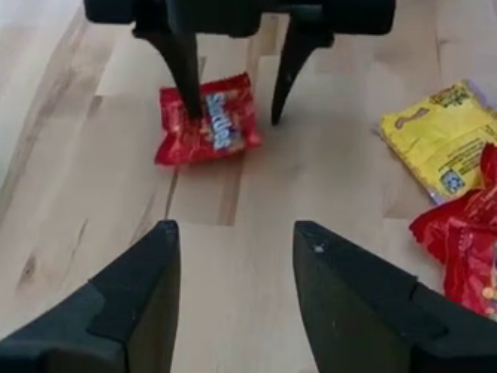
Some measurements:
Does the left side of the frame lie nearer to the yellow candy packet seen at [436, 135] than the right side does?
No.
Splitting the photo down the middle, which half would be safe to throw away if the yellow candy packet seen at [436, 135] is needed, left or right?
Left.
